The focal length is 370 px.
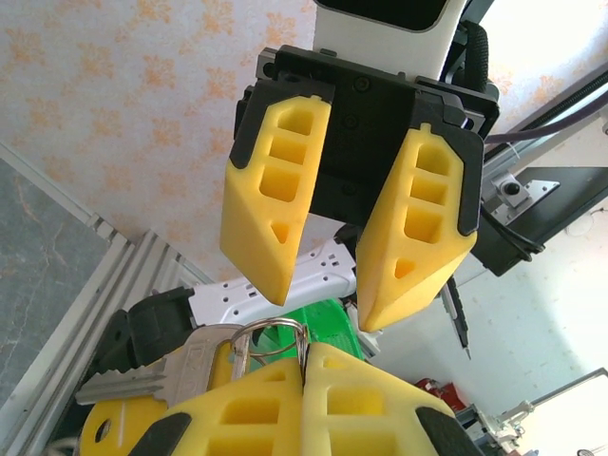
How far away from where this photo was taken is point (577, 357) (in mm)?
4021

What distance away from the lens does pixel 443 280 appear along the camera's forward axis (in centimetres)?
10.8

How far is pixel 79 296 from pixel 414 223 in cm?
49.8

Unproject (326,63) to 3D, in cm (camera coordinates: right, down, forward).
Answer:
(1.0, -6.0, 13.6)

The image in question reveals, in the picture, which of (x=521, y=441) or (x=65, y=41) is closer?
(x=65, y=41)

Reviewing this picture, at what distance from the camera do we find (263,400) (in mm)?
70

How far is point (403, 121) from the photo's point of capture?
0.14 metres

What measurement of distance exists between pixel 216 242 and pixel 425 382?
13.006ft

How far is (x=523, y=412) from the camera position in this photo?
2.56 m

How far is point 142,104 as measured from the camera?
0.60 meters

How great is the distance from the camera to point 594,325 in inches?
150.17

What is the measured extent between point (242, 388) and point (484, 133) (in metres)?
0.14

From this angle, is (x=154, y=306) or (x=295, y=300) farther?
(x=295, y=300)

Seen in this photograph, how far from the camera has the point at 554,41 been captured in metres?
0.61

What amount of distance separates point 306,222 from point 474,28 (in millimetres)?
547

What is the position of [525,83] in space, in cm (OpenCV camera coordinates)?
(38.9, -25.1, 63.6)

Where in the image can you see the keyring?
[269, 326]

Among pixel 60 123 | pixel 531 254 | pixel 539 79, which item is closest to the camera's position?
pixel 531 254
